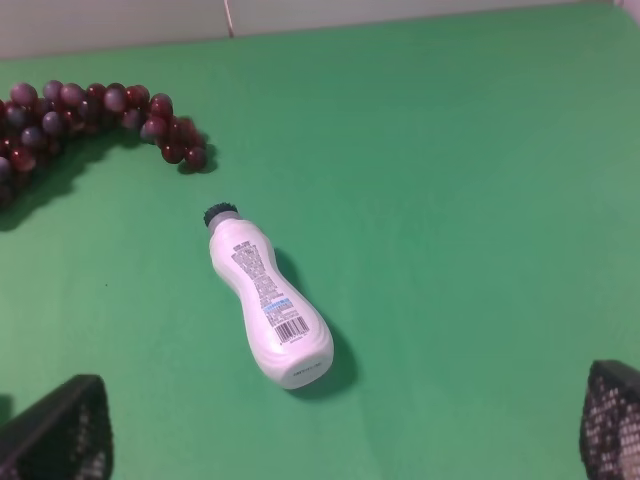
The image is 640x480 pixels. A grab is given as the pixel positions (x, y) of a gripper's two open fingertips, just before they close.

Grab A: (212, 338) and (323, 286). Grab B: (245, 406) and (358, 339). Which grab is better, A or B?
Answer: A

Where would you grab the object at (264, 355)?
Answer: [[222, 311], [298, 278]]

